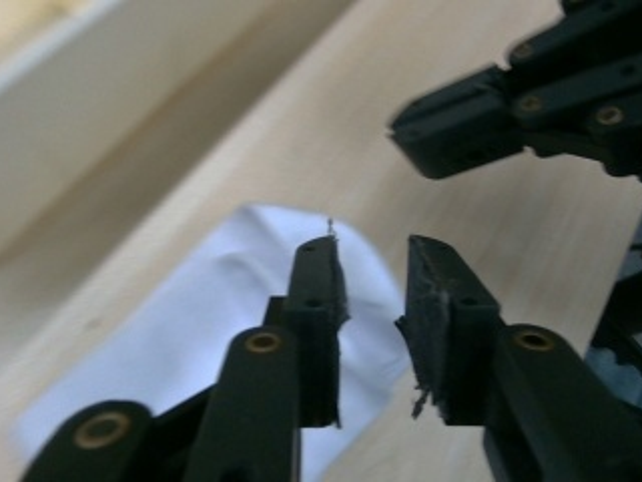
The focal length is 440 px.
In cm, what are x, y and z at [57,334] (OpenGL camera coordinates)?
(-9.6, -3.4, -16.1)

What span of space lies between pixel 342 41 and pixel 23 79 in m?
0.157

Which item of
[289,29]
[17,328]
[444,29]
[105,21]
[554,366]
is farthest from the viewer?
[444,29]

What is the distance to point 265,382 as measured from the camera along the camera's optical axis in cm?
6.2

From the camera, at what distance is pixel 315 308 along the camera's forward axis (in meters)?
0.074

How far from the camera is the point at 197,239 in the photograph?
0.181 metres

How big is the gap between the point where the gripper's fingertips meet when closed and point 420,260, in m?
0.023

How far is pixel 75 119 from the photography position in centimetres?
13.8

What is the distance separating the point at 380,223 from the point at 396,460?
10.2 cm

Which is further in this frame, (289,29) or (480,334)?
(289,29)

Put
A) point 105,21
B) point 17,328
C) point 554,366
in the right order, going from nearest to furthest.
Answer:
1. point 554,366
2. point 105,21
3. point 17,328

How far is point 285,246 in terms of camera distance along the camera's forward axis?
0.188m

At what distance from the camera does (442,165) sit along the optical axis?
14.4cm

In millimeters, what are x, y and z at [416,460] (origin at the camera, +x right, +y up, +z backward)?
(40, -93, -181)

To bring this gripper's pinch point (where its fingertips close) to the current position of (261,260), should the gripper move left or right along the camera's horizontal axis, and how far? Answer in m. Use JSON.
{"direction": "left", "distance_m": 0.039}

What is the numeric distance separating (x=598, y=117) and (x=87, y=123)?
6.01 inches

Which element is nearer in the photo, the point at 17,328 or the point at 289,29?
the point at 17,328

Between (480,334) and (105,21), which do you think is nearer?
(480,334)

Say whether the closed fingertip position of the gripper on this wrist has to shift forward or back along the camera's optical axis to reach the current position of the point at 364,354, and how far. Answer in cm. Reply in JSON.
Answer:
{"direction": "forward", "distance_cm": 7.3}

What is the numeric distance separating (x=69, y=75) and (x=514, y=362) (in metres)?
0.127

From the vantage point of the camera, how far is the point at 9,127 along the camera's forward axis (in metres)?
0.114

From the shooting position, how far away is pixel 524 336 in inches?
2.73

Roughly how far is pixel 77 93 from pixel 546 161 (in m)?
0.225

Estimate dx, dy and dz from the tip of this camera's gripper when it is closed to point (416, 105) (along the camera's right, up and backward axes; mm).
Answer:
(19, 54, -34)

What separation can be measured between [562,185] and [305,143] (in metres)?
0.145

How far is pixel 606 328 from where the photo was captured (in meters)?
0.352

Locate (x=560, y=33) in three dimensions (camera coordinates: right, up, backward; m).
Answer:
(0.071, 0.061, -0.125)
